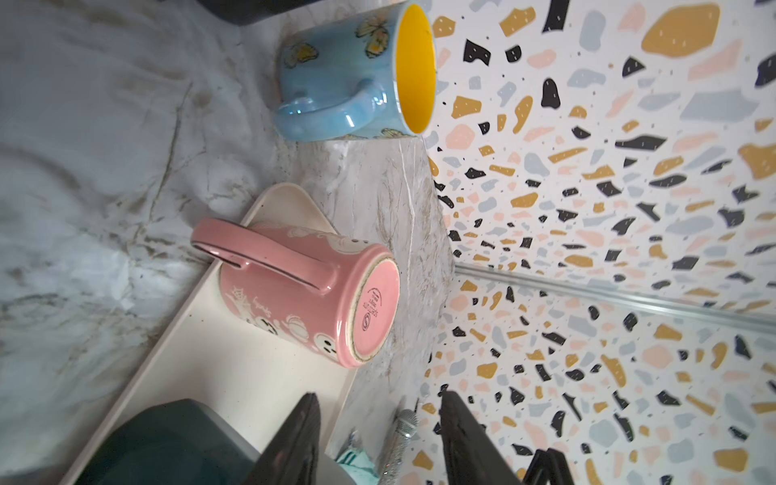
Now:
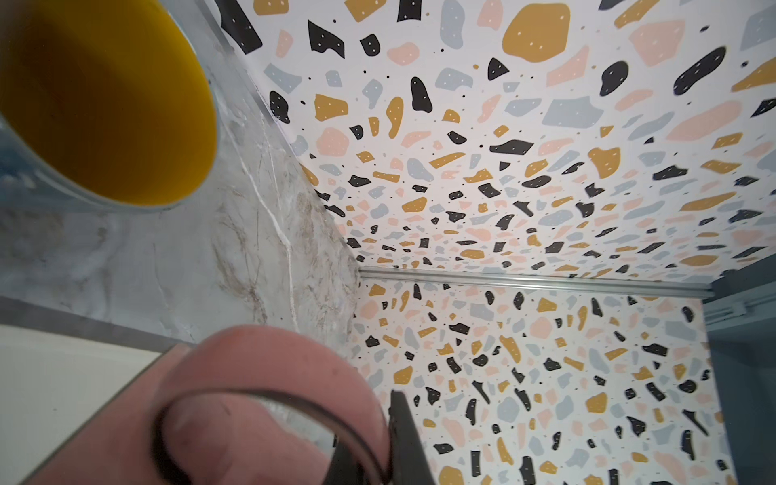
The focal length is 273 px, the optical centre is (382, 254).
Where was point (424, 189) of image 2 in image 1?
[538, 184]
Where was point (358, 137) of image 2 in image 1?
[484, 132]
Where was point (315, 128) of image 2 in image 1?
[449, 125]
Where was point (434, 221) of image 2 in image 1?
[542, 219]
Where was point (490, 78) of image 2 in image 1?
[624, 75]
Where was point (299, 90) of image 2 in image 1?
[444, 93]
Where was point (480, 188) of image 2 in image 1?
[599, 186]
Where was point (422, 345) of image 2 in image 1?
[509, 346]
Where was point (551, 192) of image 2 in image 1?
[685, 194]
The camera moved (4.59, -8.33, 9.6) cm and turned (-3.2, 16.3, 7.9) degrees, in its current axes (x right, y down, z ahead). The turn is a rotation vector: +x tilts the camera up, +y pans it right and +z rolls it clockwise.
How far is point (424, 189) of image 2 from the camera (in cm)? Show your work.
In image 1: (538, 184)
Lens distortion: small
Without the rotation = (538, 184) rotated by (3.2, -16.3, -7.9) degrees = (438, 162)
Shift in y = 162 − 189 = -27 px
Pixels from centre = 162 − 254 = -92 px
Depth = (focal length × move down − pixels from centre × move ahead) / shift = (273 × (-8.33) − (-92) × 9.6) / (-27) = (-2274.09 − (-883.2)) / (-27) = -1390.89 / (-27) = 51.5 cm
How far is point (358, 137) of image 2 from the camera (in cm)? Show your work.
In image 1: (484, 132)
Lens distortion: small
Without the rotation = (484, 132) rotated by (3.2, -16.3, -7.9) degrees = (386, 113)
Shift in x = 386 − 358 = 28 px
Pixels from centre = 386 − 382 = 4 px
Depth = (focal length × move right − pixels from centre × move ahead) / shift = (273 × 4.59 − 4 × 9.6) / 28 = (1253.07 − 38.4) / 28 = 1214.67 / 28 = 43.4 cm
